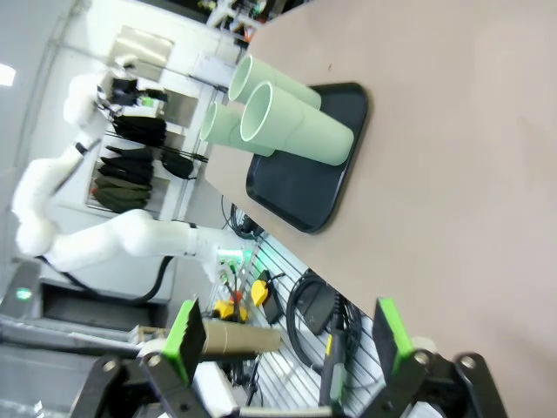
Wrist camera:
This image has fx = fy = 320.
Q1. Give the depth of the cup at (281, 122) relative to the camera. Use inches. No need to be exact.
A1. 16 inches or so.

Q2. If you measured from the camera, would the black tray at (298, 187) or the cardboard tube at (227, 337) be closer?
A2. It looks like the black tray is nearer.

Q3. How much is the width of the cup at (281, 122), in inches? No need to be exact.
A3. I'd put it at 3 inches.

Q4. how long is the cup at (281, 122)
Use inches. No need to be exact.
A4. I'd say 7 inches.

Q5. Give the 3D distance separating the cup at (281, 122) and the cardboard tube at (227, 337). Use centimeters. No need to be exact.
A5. It comes to 51 centimeters.

